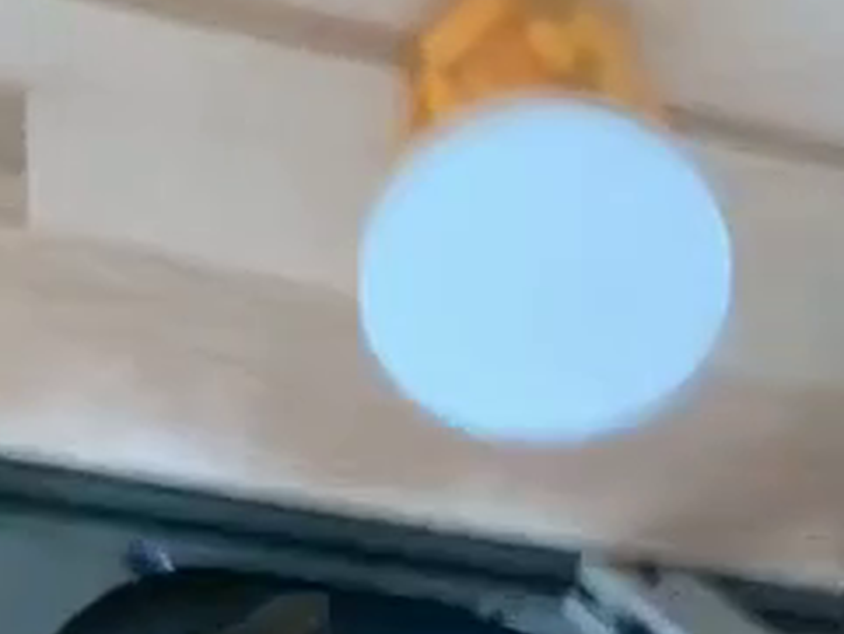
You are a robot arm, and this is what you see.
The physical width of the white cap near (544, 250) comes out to 4.3 cm.
